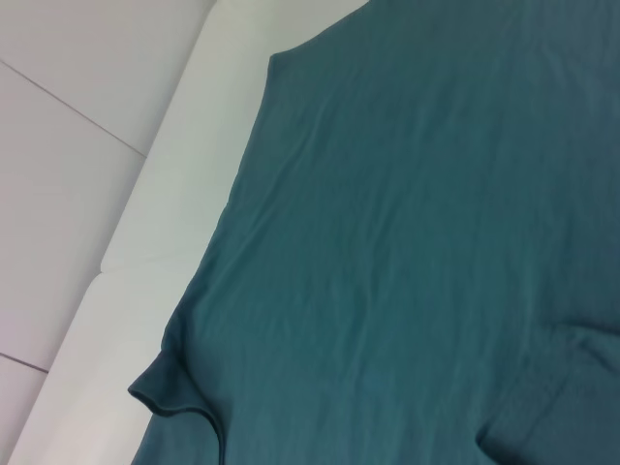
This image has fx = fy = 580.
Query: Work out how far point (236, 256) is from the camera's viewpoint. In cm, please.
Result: approx. 62 cm
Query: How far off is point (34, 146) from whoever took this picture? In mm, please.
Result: approx. 907 mm
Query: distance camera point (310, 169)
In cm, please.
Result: approx. 61 cm
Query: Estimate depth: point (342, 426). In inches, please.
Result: approx. 16 in
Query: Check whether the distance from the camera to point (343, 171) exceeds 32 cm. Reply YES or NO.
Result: YES
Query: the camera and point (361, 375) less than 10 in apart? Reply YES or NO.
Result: NO
